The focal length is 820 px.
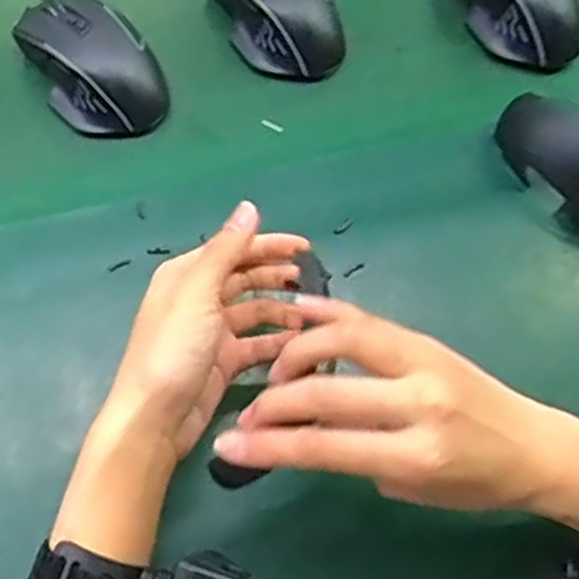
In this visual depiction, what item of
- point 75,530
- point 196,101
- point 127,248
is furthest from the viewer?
point 196,101

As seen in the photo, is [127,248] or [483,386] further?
[127,248]

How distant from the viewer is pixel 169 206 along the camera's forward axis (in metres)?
0.497

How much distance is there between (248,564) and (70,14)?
1.150ft

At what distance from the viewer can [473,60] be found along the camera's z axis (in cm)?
58.7

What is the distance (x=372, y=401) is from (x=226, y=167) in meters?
0.233

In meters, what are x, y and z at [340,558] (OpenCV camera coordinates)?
(0.024, 0.136, 0.422)

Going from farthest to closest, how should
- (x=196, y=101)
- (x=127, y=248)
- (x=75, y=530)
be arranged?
1. (x=196, y=101)
2. (x=127, y=248)
3. (x=75, y=530)

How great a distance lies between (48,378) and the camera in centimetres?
44.3

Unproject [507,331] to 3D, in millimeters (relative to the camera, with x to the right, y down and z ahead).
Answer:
(131, 25, 524)

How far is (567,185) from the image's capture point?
51.9 cm

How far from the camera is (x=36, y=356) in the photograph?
1.470ft

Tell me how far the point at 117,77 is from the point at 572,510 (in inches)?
13.64

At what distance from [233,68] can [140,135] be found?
8.6 cm

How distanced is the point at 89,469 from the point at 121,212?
0.189 m

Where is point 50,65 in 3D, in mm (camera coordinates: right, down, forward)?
(-153, -144, 506)

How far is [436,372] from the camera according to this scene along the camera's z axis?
35.6 cm

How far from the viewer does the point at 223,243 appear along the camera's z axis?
1.246ft

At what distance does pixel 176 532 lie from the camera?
420mm

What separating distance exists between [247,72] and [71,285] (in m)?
0.195

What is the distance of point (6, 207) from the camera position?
48.9 cm

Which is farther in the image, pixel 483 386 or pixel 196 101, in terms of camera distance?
pixel 196 101

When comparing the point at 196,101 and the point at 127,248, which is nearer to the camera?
the point at 127,248
